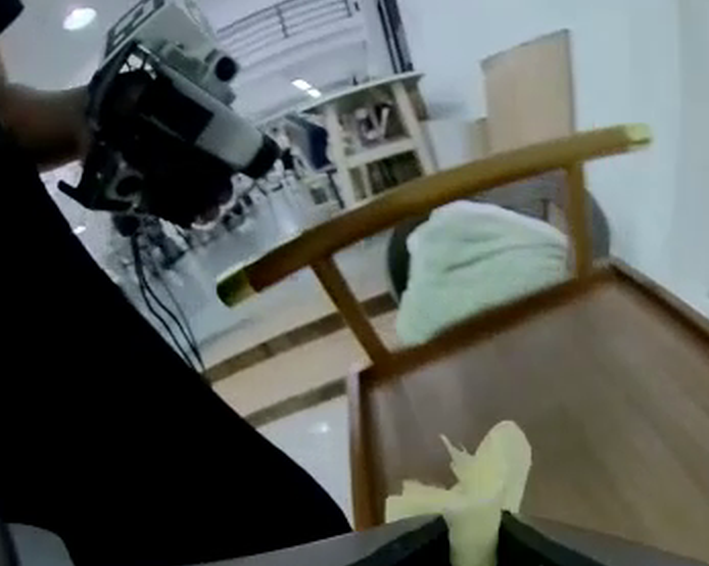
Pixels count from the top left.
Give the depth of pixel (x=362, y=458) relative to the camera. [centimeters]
The depth is 20.6 centimeters.
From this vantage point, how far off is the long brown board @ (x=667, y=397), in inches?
4.7 inches or so.
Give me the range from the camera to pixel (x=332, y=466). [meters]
1.003 meters, roughly.
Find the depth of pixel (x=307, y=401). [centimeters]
Close to 126.9 centimeters.
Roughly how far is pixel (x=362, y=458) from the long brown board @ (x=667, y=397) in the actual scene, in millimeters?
The distance is about 224 millimeters.
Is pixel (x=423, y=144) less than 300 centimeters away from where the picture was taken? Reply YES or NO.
YES
